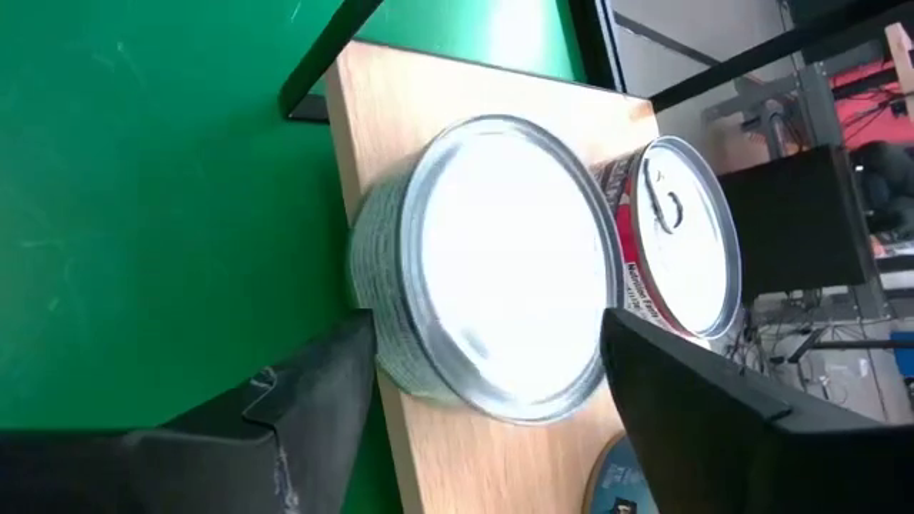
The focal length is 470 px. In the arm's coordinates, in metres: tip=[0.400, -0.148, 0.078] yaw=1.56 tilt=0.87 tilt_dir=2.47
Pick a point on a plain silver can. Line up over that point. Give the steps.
Plain silver can: at (493, 271)
Going straight down, the gripper lands at: (480, 334)
Offset right in the picture ≈ 0.004 m
Offset up in the picture ≈ 0.016 m
Picture right, in the arm's axes = (cos(yaw), sin(yaw)) = (cos(1.56), sin(1.56)) = (0.011, 1.000)
Picture up, in the arm's axes = (-sin(yaw), cos(yaw)) = (-1.000, 0.011)
Move = offset right · picture right + offset up · picture up = 0.004 · (0.011, 1.000) + 0.016 · (-1.000, 0.011) = (-0.016, 0.004) m
Target = tip + move = (0.400, -0.148) + (-0.016, 0.004) = (0.384, -0.144) m
Distance to move = √((-0.016)² + 0.004²) = 0.016 m
Lined up before moving (within 0.02 m)? 0.016 < 0.02, so yes
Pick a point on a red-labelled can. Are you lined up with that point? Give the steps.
Red-labelled can: at (679, 243)
Going straight down, the gripper lands at: (480, 334)
Offset right in the picture ≈ 0.105 m
Offset up in the picture ≈ 0.044 m
Picture right, in the arm's axes = (cos(yaw), sin(yaw)) = (cos(1.56), sin(1.56)) = (0.011, 1.000)
Picture up, in the arm's axes = (-sin(yaw), cos(yaw)) = (-1.000, 0.011)
Move = offset right · picture right + offset up · picture up = 0.105 · (0.011, 1.000) + 0.044 · (-1.000, 0.011) = (-0.043, 0.105) m
Target = tip + move = (0.400, -0.148) + (-0.043, 0.105) = (0.357, -0.043) m
Distance to move = √((-0.043)² + 0.105²) = 0.113 m
Lined up (within 0.02 m)? 0.113 ≥ 0.02, so no
